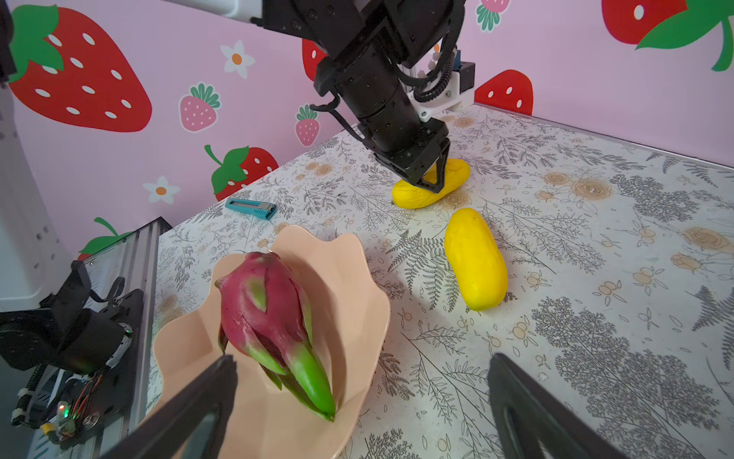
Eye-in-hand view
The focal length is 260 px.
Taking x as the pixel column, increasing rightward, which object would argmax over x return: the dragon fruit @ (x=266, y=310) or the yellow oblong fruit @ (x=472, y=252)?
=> the yellow oblong fruit
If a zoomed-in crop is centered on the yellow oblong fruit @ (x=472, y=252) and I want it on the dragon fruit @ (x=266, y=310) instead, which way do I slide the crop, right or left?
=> left
